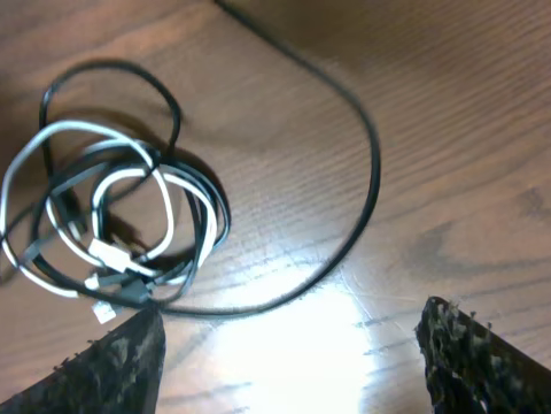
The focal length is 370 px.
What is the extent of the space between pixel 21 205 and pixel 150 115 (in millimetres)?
119

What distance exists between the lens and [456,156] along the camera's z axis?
24.1 cm

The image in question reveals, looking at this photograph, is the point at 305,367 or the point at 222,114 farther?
the point at 305,367

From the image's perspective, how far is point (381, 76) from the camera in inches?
9.31

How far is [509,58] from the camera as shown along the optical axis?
22.8 centimetres

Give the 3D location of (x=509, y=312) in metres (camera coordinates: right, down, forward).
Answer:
(0.163, 0.073, 0.255)

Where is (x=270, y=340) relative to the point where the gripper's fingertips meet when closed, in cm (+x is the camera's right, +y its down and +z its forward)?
(-0.6, 6.4, 18.0)

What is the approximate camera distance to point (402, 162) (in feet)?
0.802

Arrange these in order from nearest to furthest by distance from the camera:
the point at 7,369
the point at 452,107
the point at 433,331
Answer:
the point at 433,331
the point at 452,107
the point at 7,369

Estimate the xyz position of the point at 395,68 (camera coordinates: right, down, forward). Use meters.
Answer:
(0.077, -0.088, 0.235)

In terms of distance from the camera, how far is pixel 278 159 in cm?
25.1

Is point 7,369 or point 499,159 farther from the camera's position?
point 7,369

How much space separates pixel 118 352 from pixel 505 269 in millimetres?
258

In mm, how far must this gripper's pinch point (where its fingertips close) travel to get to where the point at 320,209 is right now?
166

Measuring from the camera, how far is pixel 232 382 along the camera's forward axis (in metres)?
0.283

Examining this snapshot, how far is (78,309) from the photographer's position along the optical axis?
0.931 feet

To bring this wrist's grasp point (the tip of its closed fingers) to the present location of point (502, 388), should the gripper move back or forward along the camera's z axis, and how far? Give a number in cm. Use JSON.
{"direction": "back", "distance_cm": 3.6}

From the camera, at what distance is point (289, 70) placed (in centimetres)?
24.1

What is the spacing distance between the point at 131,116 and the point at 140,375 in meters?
0.211

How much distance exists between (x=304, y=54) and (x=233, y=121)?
0.207ft

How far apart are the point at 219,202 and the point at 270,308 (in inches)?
3.33

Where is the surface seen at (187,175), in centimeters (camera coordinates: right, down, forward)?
(-6.0, -2.2, 25.6)

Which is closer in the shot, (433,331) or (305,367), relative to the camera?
(433,331)

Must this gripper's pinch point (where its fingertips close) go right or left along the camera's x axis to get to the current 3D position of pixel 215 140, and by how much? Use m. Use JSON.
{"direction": "left", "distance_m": 0.043}

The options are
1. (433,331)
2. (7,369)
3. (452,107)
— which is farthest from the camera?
(7,369)

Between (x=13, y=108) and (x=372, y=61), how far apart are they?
0.248 meters

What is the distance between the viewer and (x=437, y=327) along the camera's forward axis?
0.081 m
